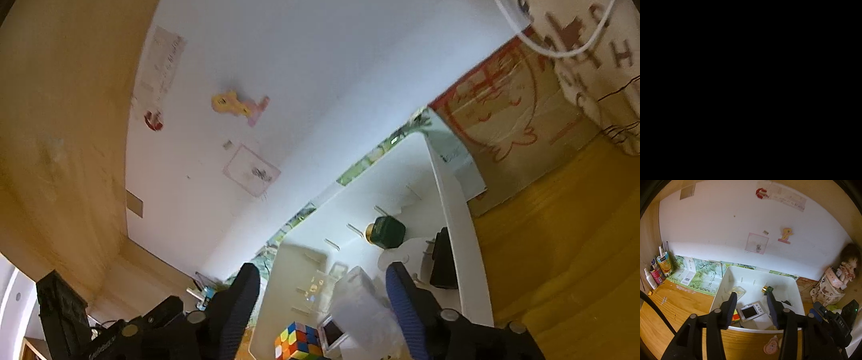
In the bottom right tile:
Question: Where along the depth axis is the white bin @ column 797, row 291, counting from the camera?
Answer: 31.8 centimeters, roughly.

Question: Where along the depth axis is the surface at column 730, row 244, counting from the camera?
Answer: 29.1 centimeters, roughly.

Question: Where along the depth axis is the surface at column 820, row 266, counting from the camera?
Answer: 32.0 centimeters, roughly.

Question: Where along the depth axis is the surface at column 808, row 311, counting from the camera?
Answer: 33.5 centimeters, roughly.

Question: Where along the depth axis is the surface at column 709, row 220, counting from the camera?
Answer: 22.9 centimeters, roughly.

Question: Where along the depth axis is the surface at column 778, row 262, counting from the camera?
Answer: 32.7 centimeters, roughly.

